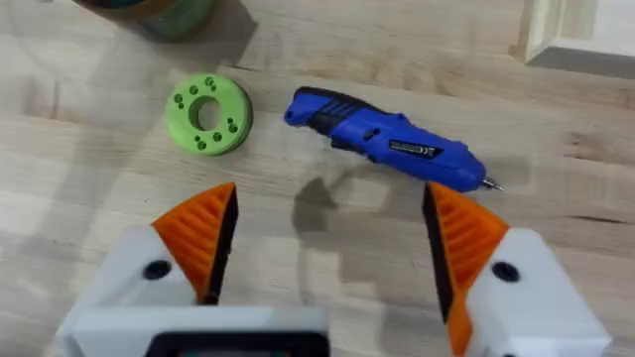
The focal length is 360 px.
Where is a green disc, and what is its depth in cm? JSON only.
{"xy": [205, 88], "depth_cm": 38.6}
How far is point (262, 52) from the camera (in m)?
0.403
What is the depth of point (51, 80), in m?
0.425
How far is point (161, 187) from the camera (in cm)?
40.8
